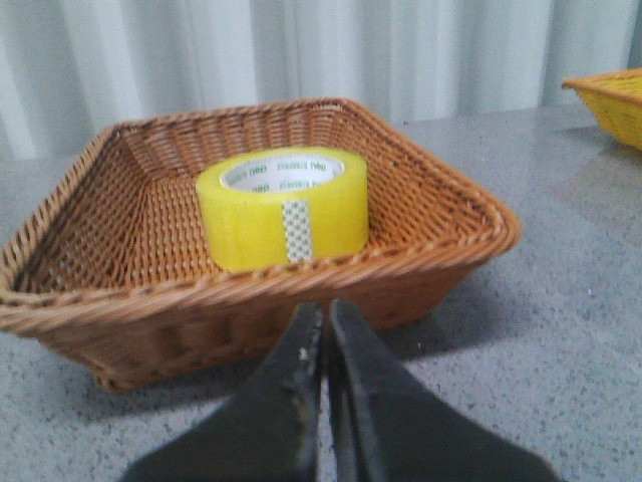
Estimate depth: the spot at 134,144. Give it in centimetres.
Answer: About 46.1 cm
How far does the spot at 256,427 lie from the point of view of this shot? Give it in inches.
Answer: About 2.5 in
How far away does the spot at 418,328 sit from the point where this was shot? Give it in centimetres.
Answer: About 26.9 cm
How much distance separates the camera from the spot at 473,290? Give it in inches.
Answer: About 11.7 in
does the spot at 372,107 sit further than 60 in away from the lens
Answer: No
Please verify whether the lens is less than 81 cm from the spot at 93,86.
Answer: Yes
